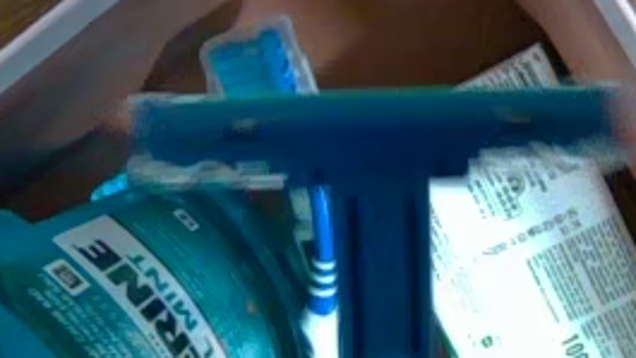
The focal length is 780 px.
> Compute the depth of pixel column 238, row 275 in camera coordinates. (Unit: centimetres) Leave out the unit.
17.8
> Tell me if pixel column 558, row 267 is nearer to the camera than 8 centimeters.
no
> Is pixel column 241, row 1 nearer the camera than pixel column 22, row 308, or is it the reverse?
pixel column 22, row 308
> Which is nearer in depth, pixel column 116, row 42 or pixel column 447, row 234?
pixel column 116, row 42
